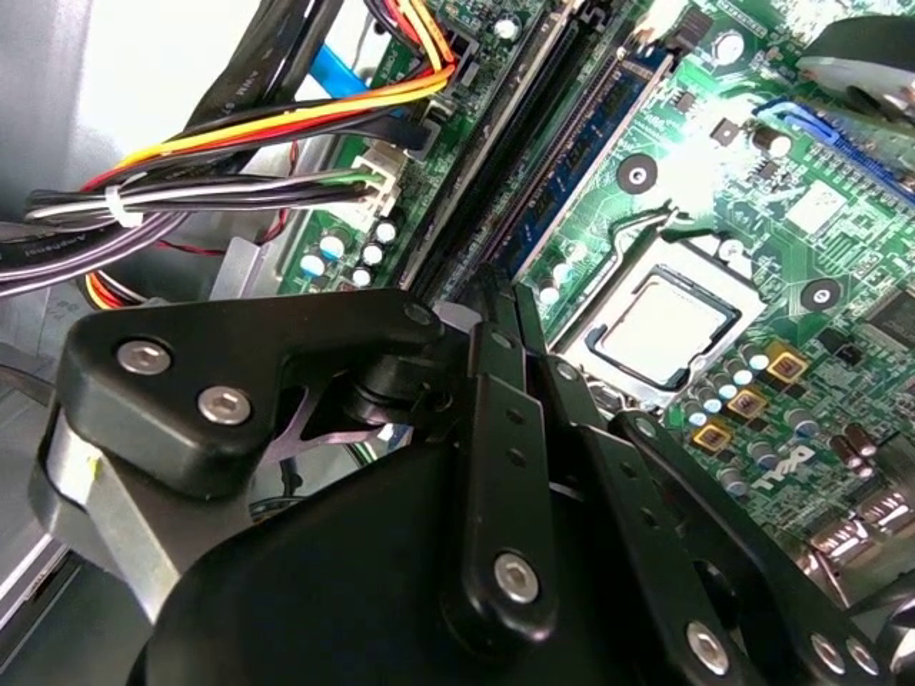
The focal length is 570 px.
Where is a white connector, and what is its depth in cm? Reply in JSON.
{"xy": [382, 160], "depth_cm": 15.3}
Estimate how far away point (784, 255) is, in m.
0.177
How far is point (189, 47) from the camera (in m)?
0.175
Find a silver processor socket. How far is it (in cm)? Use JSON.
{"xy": [662, 315], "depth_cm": 18.5}
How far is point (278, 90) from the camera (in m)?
0.118
